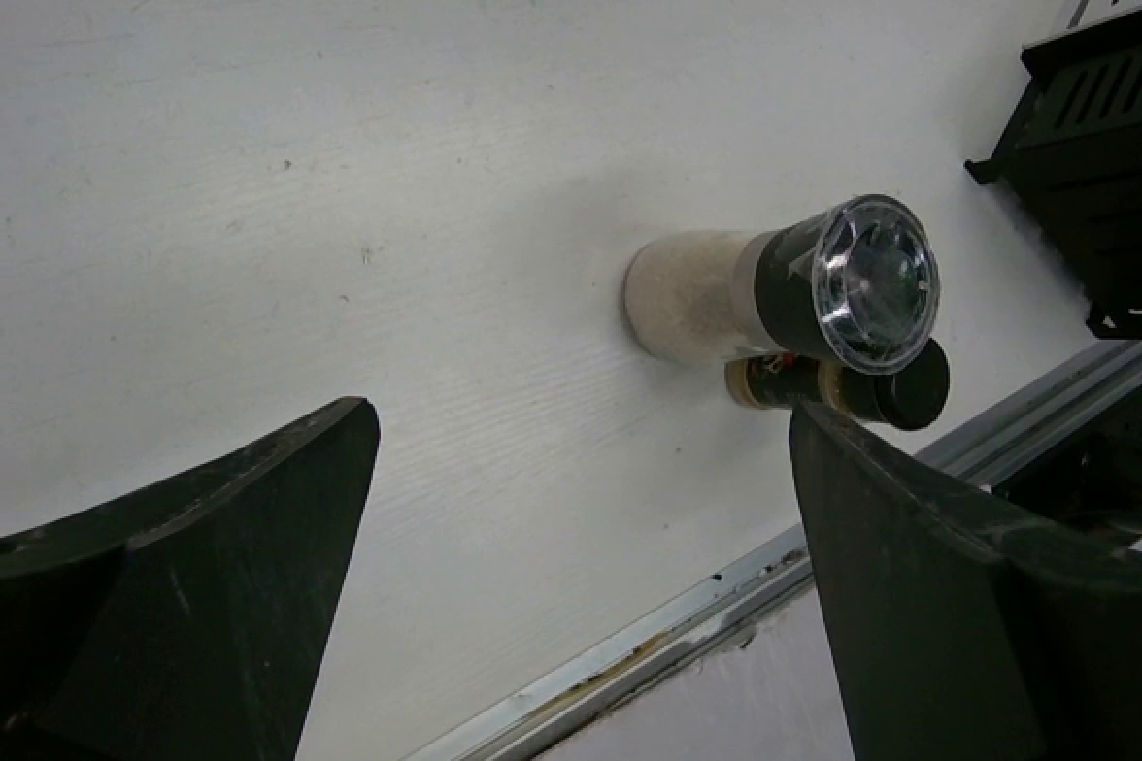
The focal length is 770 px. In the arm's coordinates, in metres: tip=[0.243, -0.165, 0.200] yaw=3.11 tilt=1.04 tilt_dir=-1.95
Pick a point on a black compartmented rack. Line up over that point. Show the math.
Black compartmented rack: at (1119, 150)
Where the gripper would land: (367, 396)
Error right in the picture ≈ 0.379 m
Error up in the picture ≈ 0.135 m
Picture right, in the arm's axes = (cos(yaw), sin(yaw)) = (cos(3.11), sin(3.11)) = (-1.000, 0.032)
Picture up, in the arm's axes = (-sin(yaw), cos(yaw)) = (-0.032, -1.000)
Move = error right * picture right + error up * picture up = 0.379 * (-1.000, 0.032) + 0.135 * (-0.032, -1.000) = (-0.383, -0.123) m
Goal = tip + move = (0.243, -0.165) + (-0.383, -0.123) = (-0.140, -0.288) m
Distance to move = sqrt((-0.383)^2 + (-0.123)^2) = 0.402 m
Lined up before moving (within 0.02 m)? 0.402 >= 0.02, so no
